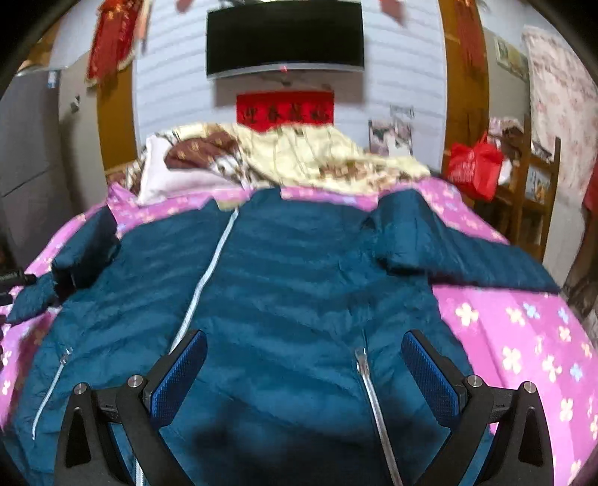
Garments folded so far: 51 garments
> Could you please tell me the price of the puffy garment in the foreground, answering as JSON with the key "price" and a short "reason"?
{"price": null, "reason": "The price can't be told from the photo."}
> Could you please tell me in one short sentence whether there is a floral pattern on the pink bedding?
Yes, the pink bedding has a floral pattern.
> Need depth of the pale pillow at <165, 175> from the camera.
approximately 68.4 centimeters
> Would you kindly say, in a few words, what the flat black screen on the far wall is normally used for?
Watching programmes and videos.
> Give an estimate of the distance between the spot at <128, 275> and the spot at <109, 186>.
approximately 85.6 centimeters
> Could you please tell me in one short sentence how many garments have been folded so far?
So far, 51 garments have been folded.
